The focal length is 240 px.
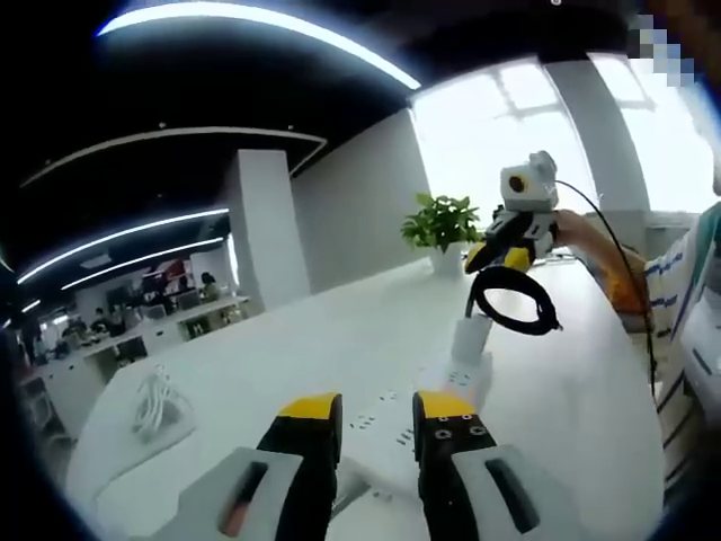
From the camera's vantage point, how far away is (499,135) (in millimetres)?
1653

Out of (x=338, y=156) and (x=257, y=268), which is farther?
(x=338, y=156)

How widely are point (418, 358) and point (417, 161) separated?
2.455 m

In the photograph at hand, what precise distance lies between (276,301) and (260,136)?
6.675 ft

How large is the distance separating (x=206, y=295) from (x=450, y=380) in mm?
3367

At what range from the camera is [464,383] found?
9.34 inches

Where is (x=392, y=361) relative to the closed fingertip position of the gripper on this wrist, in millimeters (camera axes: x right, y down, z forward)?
(33, 62, 206)

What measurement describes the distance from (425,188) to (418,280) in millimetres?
1744

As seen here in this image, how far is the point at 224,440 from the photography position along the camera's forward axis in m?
0.178

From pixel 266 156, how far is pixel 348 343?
296.3cm

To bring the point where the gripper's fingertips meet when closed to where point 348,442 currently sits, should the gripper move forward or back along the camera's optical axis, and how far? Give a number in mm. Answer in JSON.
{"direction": "forward", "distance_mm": 59}

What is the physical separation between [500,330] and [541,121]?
7.310 ft

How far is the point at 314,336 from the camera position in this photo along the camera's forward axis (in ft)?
1.698

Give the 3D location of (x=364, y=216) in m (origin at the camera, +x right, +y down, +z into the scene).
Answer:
(-0.086, -0.822, 2.892)

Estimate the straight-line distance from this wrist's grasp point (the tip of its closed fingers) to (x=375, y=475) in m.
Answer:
0.103

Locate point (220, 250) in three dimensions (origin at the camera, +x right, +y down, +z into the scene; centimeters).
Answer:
(-342.7, -73.3, 459.9)

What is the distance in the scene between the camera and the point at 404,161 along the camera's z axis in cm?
237.4

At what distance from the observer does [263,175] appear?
247.3 cm

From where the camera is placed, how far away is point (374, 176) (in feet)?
8.728

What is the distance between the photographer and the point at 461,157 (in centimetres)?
196.9

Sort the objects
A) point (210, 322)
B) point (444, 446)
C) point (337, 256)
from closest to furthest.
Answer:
1. point (444, 446)
2. point (210, 322)
3. point (337, 256)

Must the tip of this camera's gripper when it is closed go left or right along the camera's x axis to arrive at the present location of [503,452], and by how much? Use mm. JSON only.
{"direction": "right", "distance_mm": 42}

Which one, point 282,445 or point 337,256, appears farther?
point 337,256

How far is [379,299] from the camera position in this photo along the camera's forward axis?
756 mm

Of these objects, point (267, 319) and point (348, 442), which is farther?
point (267, 319)

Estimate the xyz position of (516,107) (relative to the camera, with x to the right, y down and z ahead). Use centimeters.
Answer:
(133.5, -161.3, 143.4)

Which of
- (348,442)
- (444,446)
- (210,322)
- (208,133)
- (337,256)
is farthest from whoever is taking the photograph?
(337,256)
